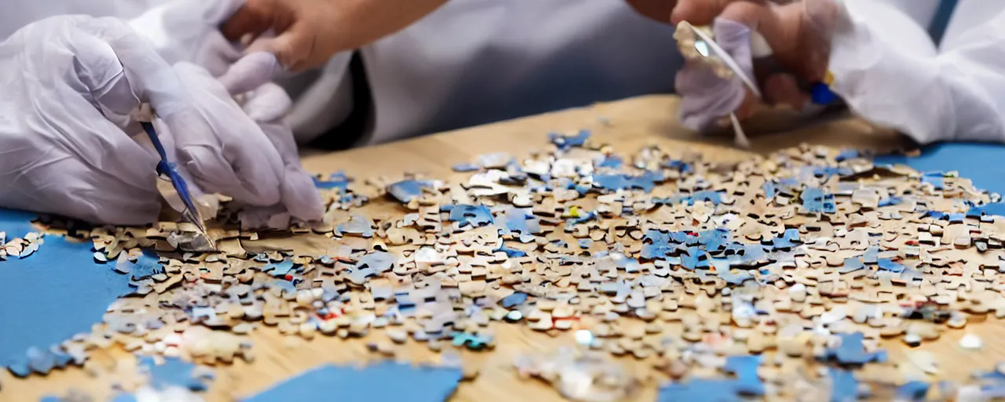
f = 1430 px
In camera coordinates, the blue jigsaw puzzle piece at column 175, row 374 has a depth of 68.7 centimetres.
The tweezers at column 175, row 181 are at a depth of 79.9 centimetres.
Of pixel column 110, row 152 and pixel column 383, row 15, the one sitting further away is pixel column 383, row 15.
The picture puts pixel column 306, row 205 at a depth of 83.8 centimetres.
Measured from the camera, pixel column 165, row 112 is 80.6 centimetres away.
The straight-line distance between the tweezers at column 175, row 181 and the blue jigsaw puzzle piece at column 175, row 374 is 14.9 centimetres.
